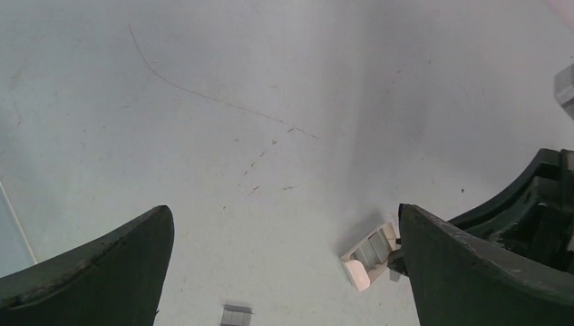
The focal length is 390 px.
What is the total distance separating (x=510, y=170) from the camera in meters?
0.49

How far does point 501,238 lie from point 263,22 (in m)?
0.24

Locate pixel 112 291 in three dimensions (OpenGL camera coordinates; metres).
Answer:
(-0.045, -0.033, -0.099)

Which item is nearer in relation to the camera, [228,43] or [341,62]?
[228,43]

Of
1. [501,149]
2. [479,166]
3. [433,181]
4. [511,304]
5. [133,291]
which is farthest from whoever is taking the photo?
[501,149]

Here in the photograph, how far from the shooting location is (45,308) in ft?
0.24

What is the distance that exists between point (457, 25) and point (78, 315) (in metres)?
0.51

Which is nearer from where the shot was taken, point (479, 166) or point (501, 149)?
point (479, 166)

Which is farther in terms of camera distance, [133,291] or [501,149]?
[501,149]

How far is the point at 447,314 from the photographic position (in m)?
0.10

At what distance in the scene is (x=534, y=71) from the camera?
1.873ft

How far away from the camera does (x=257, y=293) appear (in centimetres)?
28.2

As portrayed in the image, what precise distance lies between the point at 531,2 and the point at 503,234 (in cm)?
55.4

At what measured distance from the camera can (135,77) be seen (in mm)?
259

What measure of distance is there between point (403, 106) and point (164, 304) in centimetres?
29.2

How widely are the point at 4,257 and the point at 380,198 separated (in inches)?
11.26

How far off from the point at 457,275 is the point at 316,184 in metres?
0.23

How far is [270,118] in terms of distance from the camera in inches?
12.26

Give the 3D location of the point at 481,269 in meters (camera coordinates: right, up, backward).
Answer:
(0.044, -0.024, -0.086)

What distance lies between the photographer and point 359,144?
0.36 meters

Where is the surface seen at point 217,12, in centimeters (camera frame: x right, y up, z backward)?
(-5.4, 11.6, -30.0)

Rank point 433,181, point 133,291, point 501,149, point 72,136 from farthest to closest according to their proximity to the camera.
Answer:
point 501,149 > point 433,181 > point 72,136 > point 133,291

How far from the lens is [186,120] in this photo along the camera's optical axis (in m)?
0.27
